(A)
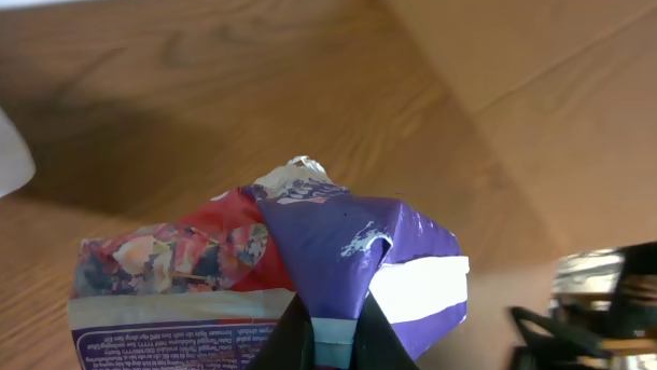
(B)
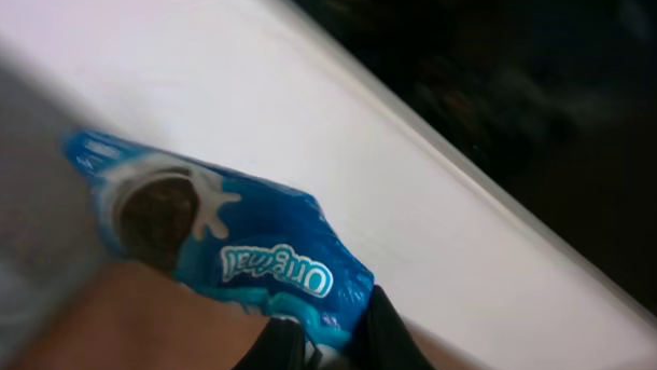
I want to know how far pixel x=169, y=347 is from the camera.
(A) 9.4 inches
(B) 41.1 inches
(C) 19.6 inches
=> C
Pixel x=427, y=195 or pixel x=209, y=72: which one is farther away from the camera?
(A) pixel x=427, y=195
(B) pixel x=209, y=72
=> A
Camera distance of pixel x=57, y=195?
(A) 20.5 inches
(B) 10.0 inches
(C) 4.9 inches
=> A
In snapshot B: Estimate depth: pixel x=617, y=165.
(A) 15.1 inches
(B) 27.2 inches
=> B
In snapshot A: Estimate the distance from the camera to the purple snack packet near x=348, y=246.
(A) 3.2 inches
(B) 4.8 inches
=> A
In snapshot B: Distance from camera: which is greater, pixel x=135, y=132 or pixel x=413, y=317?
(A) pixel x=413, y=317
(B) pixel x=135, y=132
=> A
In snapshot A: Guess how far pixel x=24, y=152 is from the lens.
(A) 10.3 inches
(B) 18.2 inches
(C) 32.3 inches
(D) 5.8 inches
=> A
